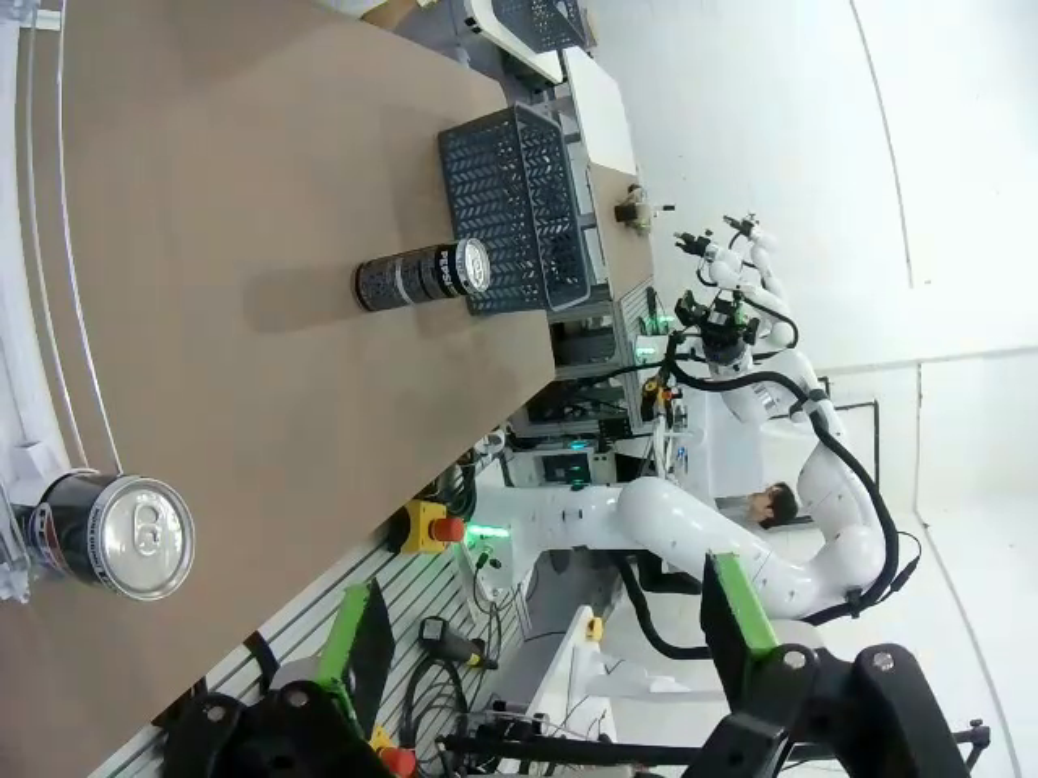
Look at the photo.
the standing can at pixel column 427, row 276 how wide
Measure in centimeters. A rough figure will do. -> 5 centimeters.
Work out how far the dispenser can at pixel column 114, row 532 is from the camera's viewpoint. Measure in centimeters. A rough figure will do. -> 20 centimeters.
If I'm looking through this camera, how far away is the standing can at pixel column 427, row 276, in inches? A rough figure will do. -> 22 inches.
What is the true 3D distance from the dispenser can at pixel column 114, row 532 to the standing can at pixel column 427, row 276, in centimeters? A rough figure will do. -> 41 centimeters.
